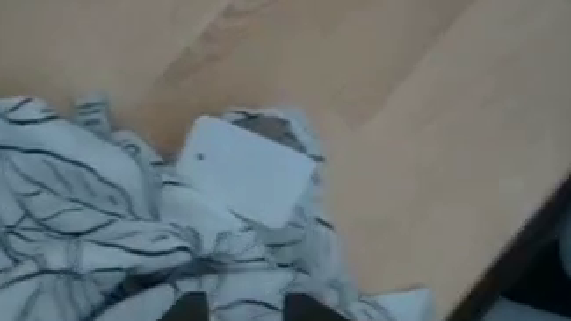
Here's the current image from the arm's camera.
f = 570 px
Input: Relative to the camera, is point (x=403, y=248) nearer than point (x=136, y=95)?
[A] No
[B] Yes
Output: A
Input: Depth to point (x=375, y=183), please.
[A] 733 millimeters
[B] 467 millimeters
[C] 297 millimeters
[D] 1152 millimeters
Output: C
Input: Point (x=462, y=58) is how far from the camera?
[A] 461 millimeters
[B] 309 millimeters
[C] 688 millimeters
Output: B
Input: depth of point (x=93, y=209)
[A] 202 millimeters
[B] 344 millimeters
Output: A
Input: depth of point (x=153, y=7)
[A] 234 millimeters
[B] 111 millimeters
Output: A
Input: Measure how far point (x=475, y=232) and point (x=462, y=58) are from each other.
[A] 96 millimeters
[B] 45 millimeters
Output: A
